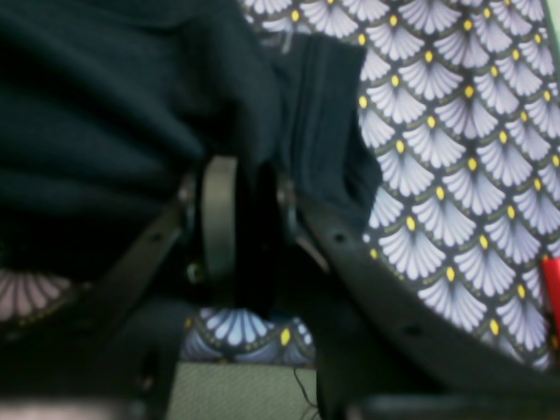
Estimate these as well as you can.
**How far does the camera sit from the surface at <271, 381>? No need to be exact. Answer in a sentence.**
The camera is 133 millimeters from the surface at <271, 381>.

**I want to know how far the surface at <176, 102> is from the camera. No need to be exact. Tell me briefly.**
Roughly 127 millimeters from the viewpoint.

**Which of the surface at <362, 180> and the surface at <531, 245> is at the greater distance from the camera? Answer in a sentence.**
The surface at <531, 245> lies farther out.

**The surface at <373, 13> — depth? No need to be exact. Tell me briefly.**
Approximately 202 millimeters.

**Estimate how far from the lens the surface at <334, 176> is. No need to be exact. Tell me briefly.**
About 147 millimeters.

